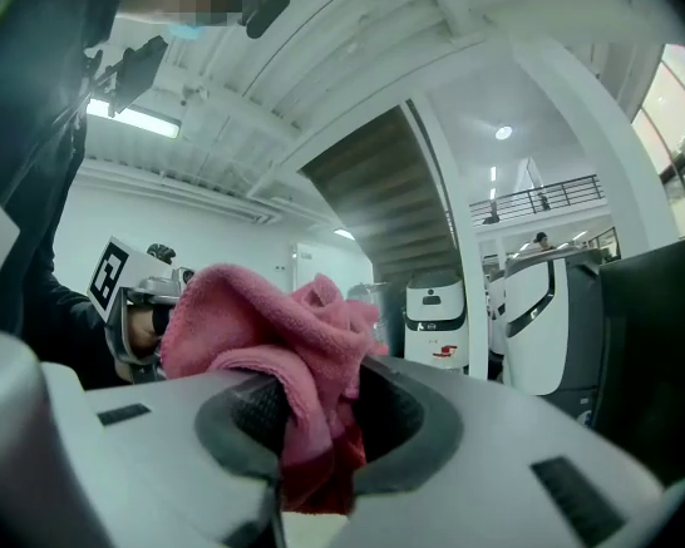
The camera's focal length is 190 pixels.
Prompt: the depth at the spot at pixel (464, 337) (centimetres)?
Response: Estimated at 142.1 centimetres.

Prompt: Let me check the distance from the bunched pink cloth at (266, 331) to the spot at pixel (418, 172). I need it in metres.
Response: I get 2.243 metres.

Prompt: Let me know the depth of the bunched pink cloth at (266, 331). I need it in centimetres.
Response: Looks like 9.5 centimetres.

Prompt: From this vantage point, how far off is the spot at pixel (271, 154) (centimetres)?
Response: 191.5 centimetres, roughly.

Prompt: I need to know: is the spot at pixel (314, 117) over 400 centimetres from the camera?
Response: no

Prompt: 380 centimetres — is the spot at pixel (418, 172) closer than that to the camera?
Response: yes

